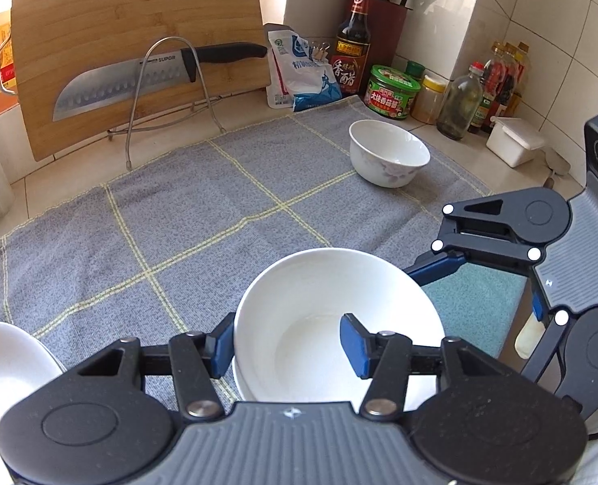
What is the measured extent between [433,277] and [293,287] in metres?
0.088

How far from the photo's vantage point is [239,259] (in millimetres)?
266

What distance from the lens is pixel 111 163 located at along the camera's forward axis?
0.331 metres

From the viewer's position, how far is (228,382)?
0.193m

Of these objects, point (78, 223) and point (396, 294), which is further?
point (78, 223)

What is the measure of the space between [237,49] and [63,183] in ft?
0.960

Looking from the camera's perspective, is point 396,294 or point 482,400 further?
point 396,294

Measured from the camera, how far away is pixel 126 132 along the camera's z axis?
1.242 ft

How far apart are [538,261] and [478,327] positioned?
6.45 inches

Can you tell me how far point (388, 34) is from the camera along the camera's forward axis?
50.4 centimetres

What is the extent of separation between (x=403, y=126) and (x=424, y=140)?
5.3 cm

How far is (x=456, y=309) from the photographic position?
10.52 inches

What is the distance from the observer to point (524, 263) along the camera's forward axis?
12.8cm

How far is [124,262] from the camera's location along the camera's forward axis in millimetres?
240

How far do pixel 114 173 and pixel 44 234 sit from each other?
119mm

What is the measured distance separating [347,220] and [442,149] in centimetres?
31.8

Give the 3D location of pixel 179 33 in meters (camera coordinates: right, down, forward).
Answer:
(-0.152, -0.273, 0.300)

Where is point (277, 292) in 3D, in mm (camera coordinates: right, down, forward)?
(-12, 29, 171)

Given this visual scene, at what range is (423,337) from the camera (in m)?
0.158

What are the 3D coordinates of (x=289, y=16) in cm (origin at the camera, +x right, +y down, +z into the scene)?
(-1.6, -43.2, 45.7)

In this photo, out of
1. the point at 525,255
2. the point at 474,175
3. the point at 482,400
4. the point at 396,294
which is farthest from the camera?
the point at 474,175

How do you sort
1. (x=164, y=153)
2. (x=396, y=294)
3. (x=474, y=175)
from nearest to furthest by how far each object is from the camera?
(x=396, y=294) → (x=164, y=153) → (x=474, y=175)

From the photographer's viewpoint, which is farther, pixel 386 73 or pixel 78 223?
pixel 386 73
